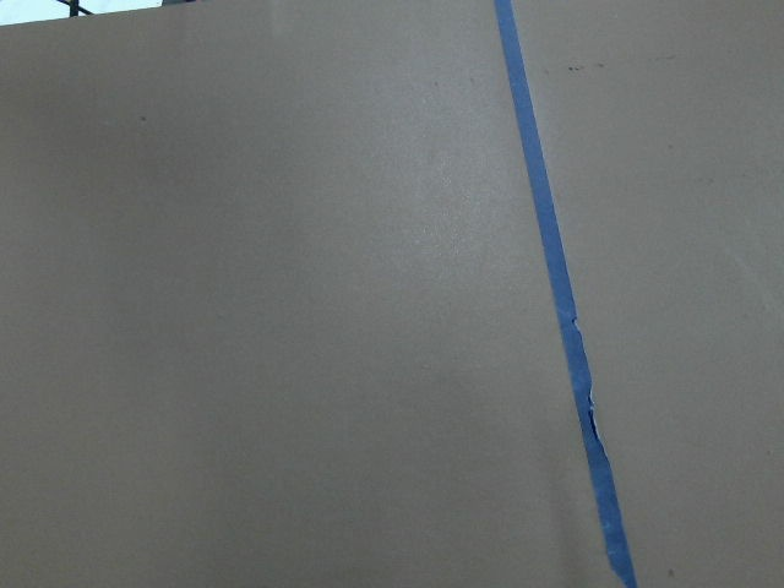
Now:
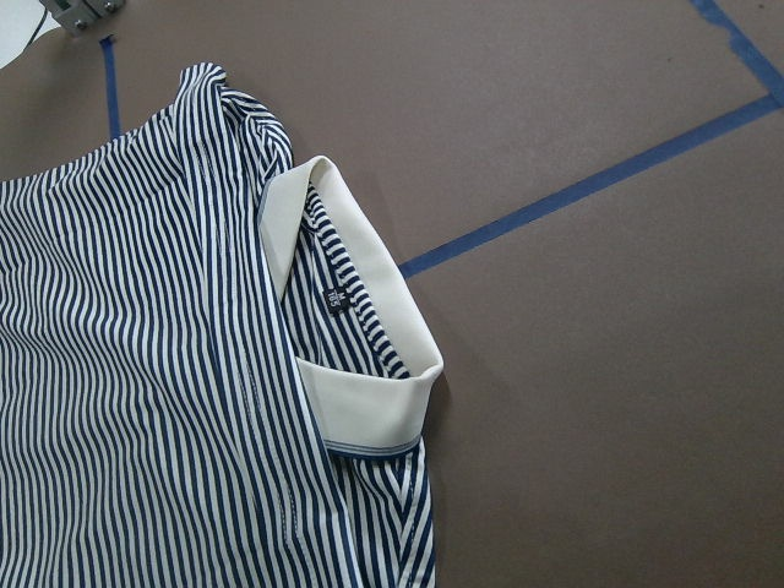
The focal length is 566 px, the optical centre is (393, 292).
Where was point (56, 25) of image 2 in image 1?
out of view
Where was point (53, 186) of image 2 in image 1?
out of view
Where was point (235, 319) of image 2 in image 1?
out of view
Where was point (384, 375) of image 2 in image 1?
out of view
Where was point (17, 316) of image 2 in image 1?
out of view
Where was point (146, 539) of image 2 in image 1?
out of view
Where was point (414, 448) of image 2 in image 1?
out of view
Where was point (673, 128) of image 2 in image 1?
out of view
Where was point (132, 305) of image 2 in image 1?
out of view
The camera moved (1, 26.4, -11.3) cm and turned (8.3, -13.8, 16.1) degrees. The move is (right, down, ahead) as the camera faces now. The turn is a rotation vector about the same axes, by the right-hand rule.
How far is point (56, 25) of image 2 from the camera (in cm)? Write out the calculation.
In image 1: out of view, so can't triangulate
Depth ≈ 55.2 cm
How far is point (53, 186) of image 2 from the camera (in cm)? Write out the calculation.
In image 1: out of view, so can't triangulate
Depth ≈ 44.3 cm
